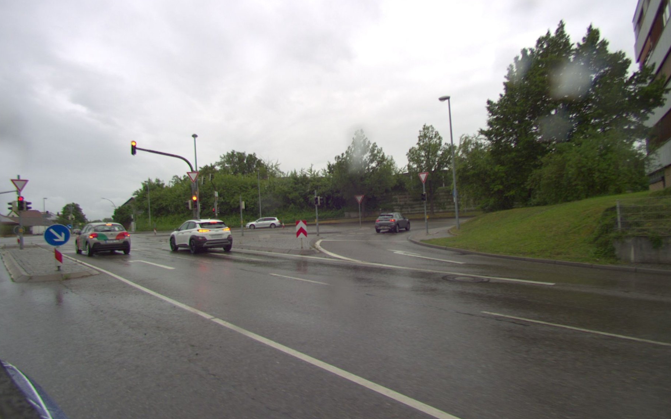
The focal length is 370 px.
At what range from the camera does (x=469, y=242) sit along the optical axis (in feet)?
53.9

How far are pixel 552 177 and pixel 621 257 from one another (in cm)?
790

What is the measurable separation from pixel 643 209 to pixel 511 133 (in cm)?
1182

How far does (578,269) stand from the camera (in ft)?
37.0

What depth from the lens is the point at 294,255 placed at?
50.5 ft

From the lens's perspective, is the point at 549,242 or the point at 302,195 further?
the point at 302,195

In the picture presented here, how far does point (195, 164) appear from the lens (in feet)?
93.4

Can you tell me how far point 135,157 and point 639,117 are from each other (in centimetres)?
2958

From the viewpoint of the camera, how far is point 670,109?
23.0 m

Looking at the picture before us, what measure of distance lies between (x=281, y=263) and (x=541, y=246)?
29.6 ft

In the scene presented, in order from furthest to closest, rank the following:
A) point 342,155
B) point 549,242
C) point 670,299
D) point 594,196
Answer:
1. point 342,155
2. point 594,196
3. point 549,242
4. point 670,299

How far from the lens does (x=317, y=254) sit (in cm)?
1513

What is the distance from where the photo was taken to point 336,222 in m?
52.6

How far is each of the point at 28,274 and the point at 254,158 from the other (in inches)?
2537

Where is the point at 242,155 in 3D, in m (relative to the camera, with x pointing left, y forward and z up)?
(18.38, 72.41, 10.31)

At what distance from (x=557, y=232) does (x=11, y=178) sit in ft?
90.2

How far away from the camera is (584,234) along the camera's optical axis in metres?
12.2

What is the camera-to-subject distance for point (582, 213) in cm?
1345

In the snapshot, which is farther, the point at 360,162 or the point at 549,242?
the point at 360,162

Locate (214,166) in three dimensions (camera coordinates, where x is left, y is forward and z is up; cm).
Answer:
(2319, 6960, 793)

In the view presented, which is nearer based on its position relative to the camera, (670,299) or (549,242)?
(670,299)

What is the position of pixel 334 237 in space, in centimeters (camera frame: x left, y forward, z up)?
(12, 2621, -195)

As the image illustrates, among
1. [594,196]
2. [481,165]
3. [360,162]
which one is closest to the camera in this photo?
[594,196]
